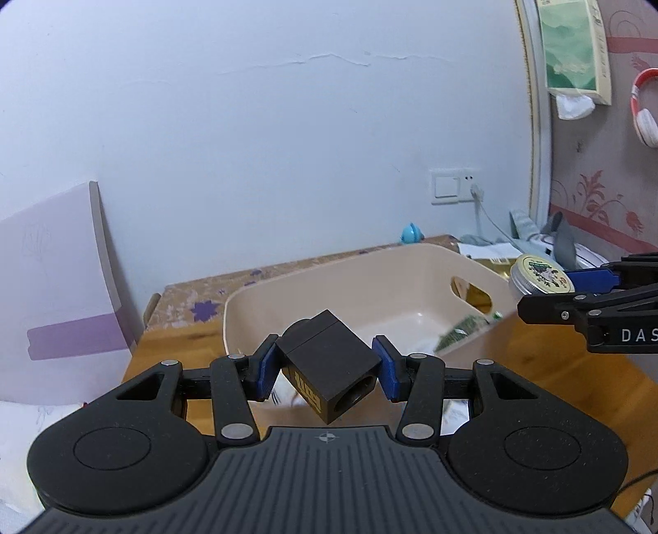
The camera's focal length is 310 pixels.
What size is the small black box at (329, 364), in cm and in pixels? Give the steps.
Actual span ≈ 4.6 cm
Edge pixels: (294, 323), (360, 400)
Span in pixels = sqrt((360 - 294)^2 + (400 - 323)^2) = 101 px
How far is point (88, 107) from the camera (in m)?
0.451
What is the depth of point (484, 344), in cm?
24.4
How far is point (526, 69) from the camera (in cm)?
63.0
